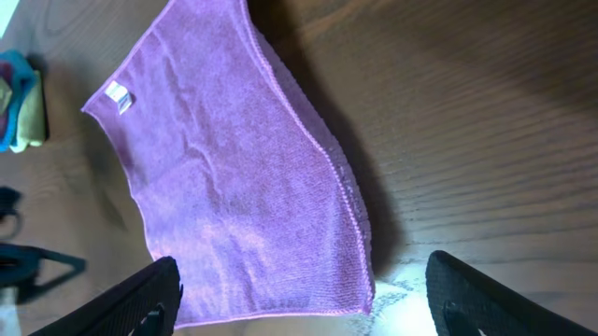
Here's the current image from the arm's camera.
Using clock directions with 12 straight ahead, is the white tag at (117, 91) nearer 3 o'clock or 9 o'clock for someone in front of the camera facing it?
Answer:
3 o'clock
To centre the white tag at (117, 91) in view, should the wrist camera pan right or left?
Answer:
left
